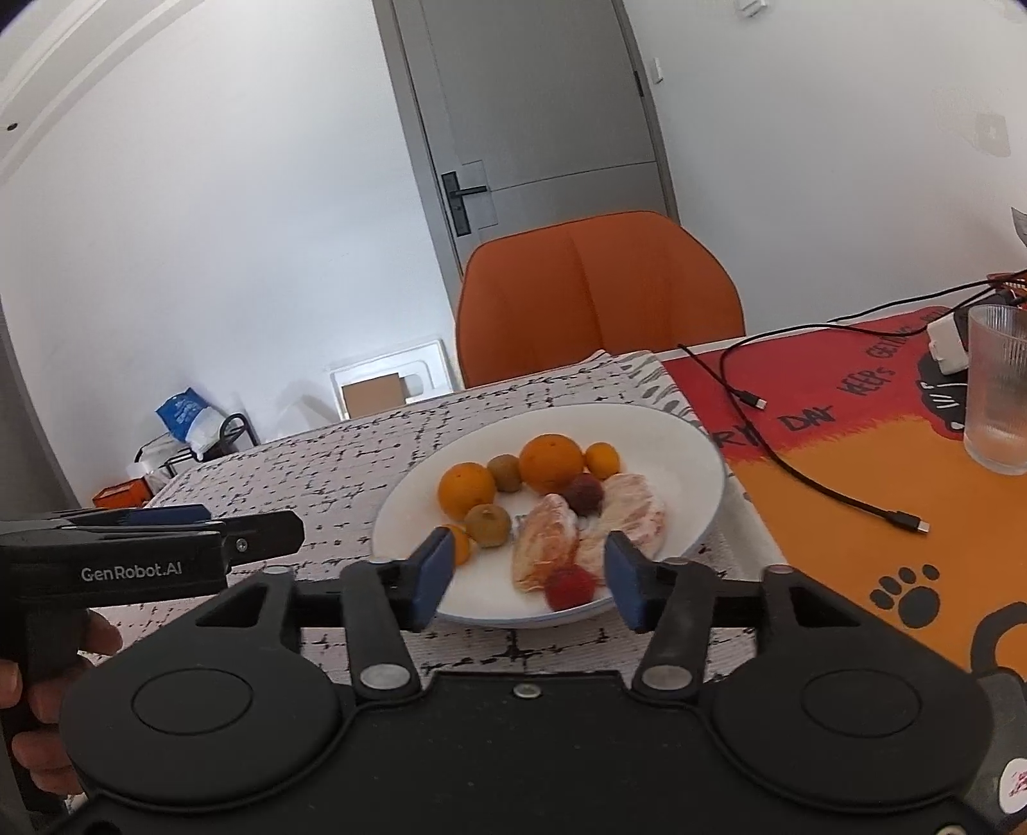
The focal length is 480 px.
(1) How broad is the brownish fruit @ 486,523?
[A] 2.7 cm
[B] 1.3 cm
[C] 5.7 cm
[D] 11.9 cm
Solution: [A] 2.7 cm
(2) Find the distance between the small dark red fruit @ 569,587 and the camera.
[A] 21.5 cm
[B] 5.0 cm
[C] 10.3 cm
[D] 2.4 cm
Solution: [A] 21.5 cm
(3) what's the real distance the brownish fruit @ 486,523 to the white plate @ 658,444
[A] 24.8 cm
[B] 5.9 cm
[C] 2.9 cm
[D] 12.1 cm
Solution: [D] 12.1 cm
